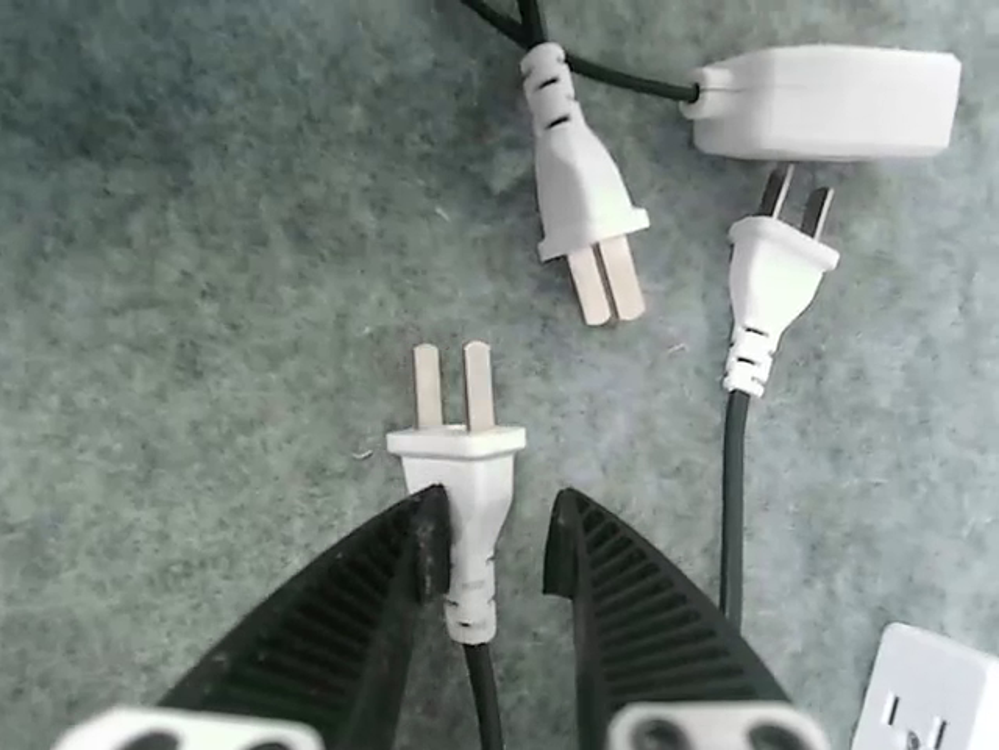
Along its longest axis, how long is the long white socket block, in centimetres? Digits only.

5.5

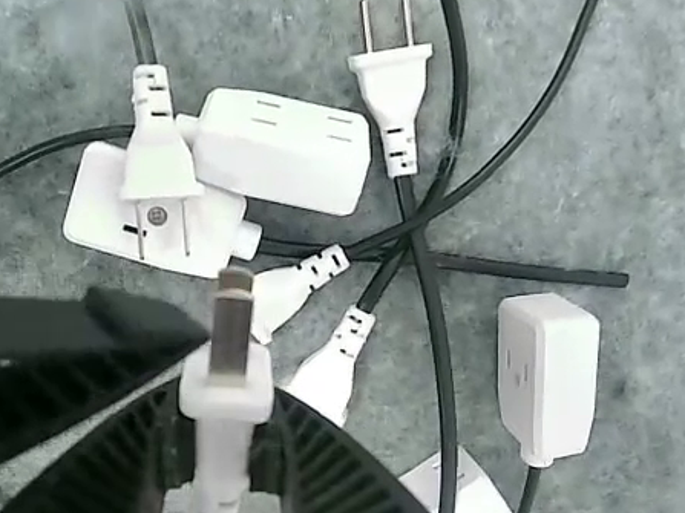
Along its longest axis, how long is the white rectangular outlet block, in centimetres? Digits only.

5.2

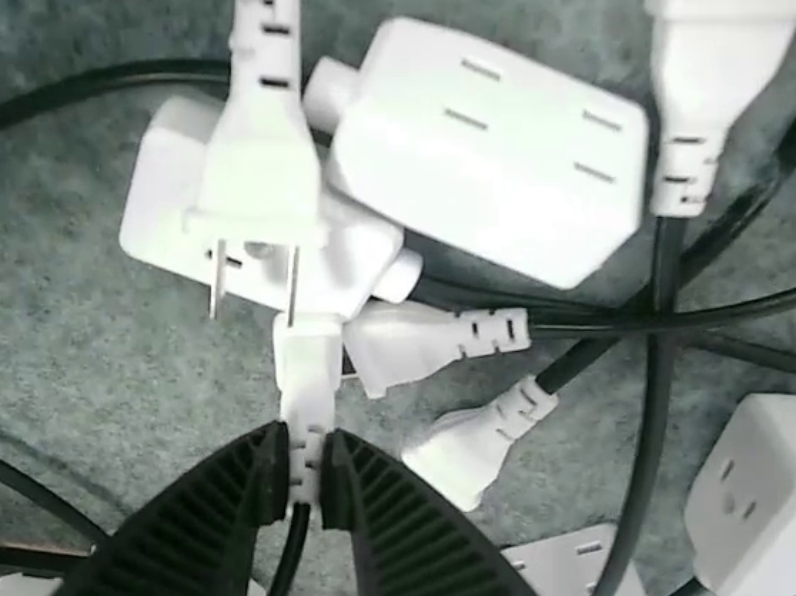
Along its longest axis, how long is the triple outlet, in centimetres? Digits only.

5.8

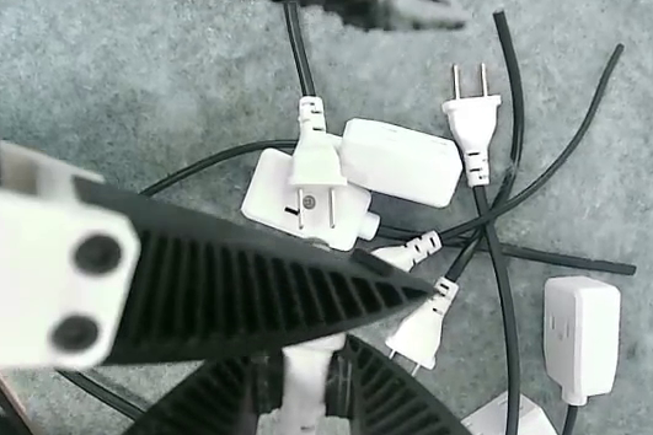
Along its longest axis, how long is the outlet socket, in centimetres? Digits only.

5.8

